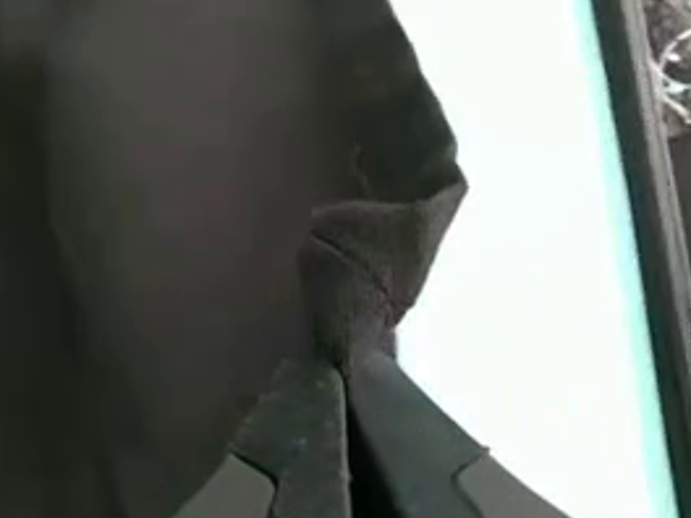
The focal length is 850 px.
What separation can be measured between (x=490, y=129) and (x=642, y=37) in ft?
0.48

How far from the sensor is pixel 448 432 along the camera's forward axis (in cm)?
8.2

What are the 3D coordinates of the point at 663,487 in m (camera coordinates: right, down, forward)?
(0.153, 0.112, 0.439)

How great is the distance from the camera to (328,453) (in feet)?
0.25

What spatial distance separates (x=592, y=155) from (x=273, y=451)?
0.40m

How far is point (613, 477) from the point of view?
0.41 meters

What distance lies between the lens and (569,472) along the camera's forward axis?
14.83 inches

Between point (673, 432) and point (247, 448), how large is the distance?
1.369 feet

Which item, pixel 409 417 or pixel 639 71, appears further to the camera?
pixel 639 71

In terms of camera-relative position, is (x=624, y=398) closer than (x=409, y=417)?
No

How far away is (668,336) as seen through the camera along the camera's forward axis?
1.471ft

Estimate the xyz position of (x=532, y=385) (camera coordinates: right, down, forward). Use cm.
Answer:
(7.6, 5.3, 36.8)

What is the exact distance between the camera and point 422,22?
0.36 meters

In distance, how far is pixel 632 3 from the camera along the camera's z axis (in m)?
0.48

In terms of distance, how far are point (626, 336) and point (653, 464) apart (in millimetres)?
63

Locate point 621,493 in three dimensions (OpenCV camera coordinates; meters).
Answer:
(0.124, 0.107, 0.407)

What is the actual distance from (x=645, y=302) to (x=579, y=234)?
62mm

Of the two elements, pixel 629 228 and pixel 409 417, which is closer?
pixel 409 417

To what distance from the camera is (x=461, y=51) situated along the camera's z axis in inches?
15.05

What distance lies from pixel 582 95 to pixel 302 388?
1.309ft

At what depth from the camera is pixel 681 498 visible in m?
0.45
